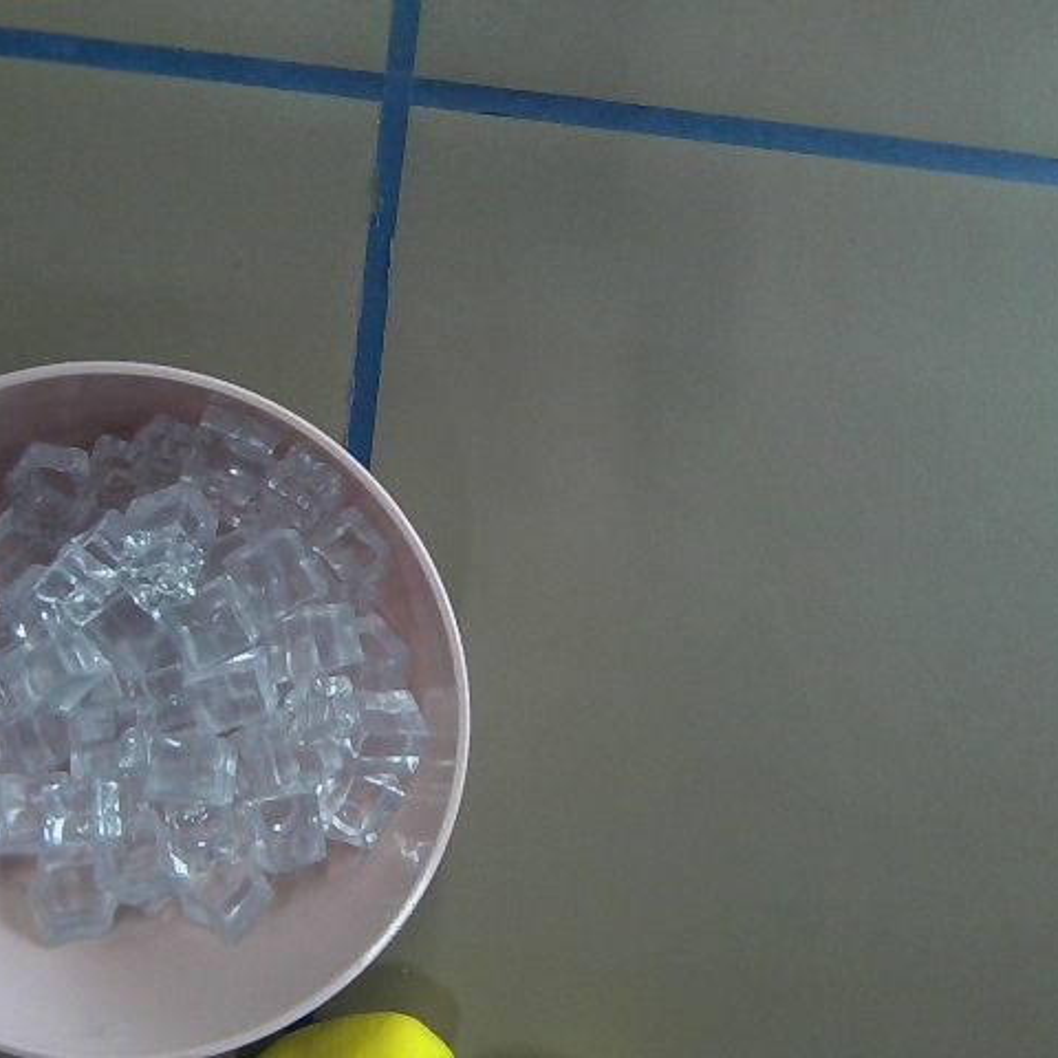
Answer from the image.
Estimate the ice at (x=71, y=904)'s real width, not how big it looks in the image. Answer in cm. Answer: 2.5 centimetres
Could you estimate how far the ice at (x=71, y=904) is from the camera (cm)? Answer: 33.8 centimetres
